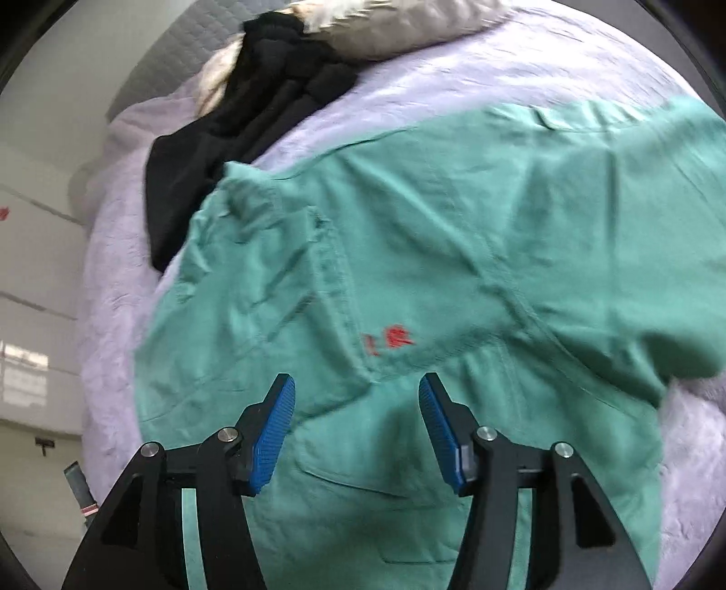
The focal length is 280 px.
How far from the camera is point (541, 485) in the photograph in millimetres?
57

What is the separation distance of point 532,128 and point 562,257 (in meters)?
0.10

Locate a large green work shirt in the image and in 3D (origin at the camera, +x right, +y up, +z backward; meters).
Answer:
(453, 253), at (0.053, 0.030, -0.144)

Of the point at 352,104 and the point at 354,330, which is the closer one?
the point at 354,330

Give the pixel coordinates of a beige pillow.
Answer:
[408,27]

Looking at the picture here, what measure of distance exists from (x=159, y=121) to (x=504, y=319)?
1029mm

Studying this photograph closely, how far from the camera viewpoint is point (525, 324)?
118 millimetres

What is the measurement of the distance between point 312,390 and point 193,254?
22.0cm

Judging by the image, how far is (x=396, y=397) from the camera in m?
0.14

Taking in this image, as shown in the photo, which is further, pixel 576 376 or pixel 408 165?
pixel 408 165

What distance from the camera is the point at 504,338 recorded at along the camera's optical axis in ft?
0.40

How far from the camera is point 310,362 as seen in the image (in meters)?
0.17

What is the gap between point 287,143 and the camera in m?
0.29

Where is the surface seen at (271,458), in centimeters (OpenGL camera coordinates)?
(-2.8, -4.9, -7.9)

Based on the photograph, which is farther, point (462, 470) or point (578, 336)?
point (578, 336)

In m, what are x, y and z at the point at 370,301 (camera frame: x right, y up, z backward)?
(0.008, 0.004, -0.160)

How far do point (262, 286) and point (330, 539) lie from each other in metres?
0.19

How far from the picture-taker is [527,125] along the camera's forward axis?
0.444ft

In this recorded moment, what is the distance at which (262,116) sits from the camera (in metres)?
0.31
